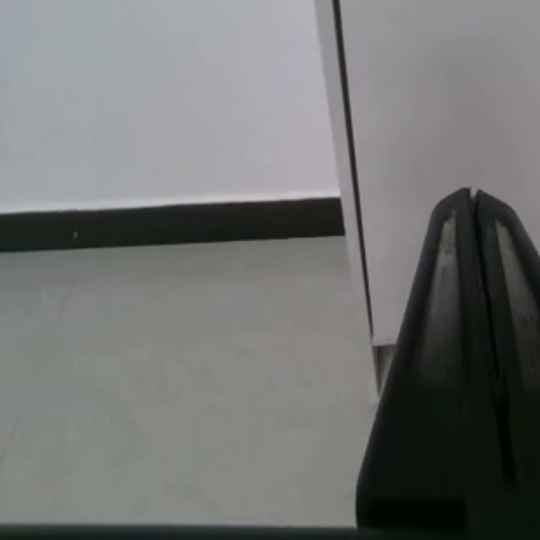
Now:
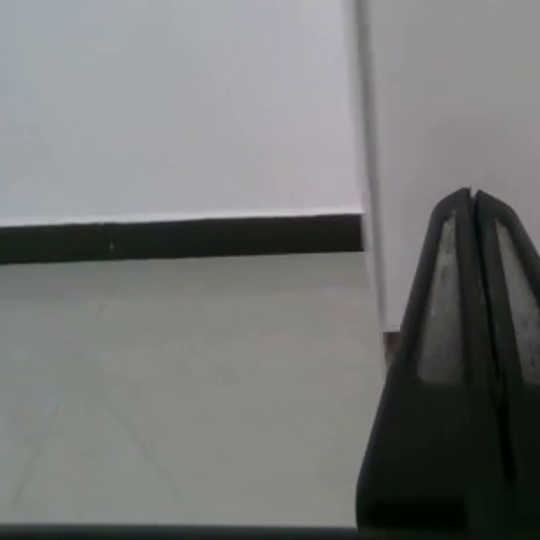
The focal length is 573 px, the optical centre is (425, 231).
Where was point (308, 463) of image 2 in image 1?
[290, 479]
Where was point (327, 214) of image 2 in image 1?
[307, 197]
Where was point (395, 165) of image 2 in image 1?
[373, 177]
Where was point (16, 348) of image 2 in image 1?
out of view
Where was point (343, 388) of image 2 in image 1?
[328, 394]
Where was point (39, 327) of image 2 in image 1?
out of view
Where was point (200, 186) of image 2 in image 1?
[166, 170]
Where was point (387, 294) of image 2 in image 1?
[370, 310]
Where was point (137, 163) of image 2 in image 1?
[93, 146]
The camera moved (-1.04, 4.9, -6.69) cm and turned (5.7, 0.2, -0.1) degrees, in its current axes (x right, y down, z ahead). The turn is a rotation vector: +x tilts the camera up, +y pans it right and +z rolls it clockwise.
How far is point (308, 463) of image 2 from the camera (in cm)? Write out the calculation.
In image 1: (290, 479)
Lens distortion: small
Corrected for the turn = (290, 479) rotated by (-5.7, -0.2, 0.1) degrees = (281, 550)
Shift in y = 550 - 463 = 87 px
Pixels from centre = 550 - 231 = 319 px
Depth = (focal length × move down - pixels from centre × move ahead) / shift = (573 × 4.9 - 319 × (-6.69)) / 87 = (2807.7 - (-2134.11)) / 87 = 4941.81 / 87 = 56.8 cm
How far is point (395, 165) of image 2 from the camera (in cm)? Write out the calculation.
In image 1: (373, 177)
Lens distortion: small
Corrected for the turn = (373, 177) rotated by (-5.7, -0.2, 0.1) degrees = (371, 234)
Shift in y = 234 - 165 = 69 px
Pixels from centre = 234 - 231 = 3 px
Depth = (focal length × move down - pixels from centre × move ahead) / shift = (573 × 4.9 - 3 × (-6.69)) / 69 = (2807.7 - (-20.07)) / 69 = 2827.77 / 69 = 41.0 cm
